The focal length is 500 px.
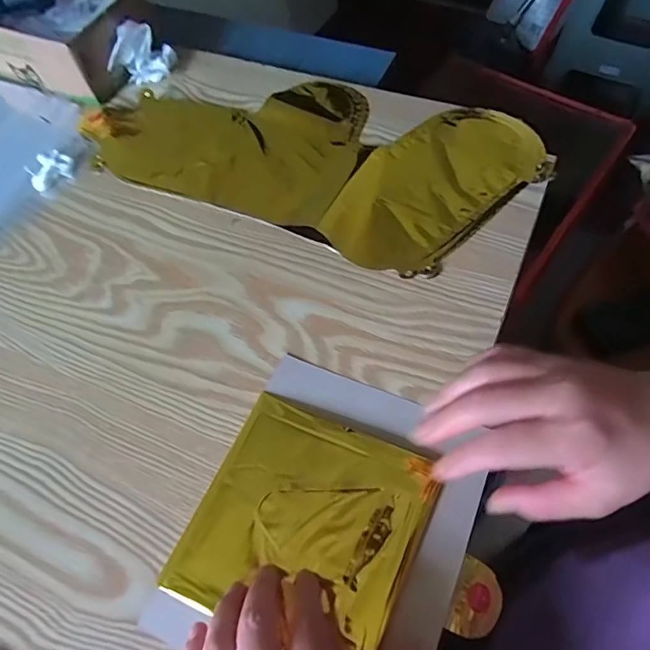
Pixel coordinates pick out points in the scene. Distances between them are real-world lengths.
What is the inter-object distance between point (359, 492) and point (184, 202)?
1.020 feet

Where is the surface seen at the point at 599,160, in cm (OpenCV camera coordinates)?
(49.4, -29.5, 87.0)

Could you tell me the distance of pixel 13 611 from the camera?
313 millimetres

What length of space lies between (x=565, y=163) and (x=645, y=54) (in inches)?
40.57

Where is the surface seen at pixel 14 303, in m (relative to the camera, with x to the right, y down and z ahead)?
(-0.263, -0.018, 0.433)

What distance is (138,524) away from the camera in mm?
330

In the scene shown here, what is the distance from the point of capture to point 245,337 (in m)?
0.392

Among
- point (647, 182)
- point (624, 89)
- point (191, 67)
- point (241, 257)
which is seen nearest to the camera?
point (241, 257)

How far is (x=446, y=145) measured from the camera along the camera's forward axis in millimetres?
468

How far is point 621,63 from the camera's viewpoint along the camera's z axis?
5.187 ft

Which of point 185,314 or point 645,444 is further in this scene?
point 185,314

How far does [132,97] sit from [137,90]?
0.054 ft

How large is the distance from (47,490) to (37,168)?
32.7cm

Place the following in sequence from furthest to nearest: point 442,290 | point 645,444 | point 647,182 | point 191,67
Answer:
point 647,182 > point 191,67 > point 442,290 > point 645,444

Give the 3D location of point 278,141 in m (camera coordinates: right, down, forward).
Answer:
(-0.046, -0.182, 0.495)

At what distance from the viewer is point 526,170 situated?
1.458ft

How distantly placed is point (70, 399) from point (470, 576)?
0.308 meters

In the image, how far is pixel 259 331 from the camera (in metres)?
0.393

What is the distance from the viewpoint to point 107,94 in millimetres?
560

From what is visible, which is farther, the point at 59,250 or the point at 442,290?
the point at 59,250

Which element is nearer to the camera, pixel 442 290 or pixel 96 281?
pixel 442 290

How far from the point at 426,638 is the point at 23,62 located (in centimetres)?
66.6

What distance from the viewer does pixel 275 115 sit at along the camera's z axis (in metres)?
0.516
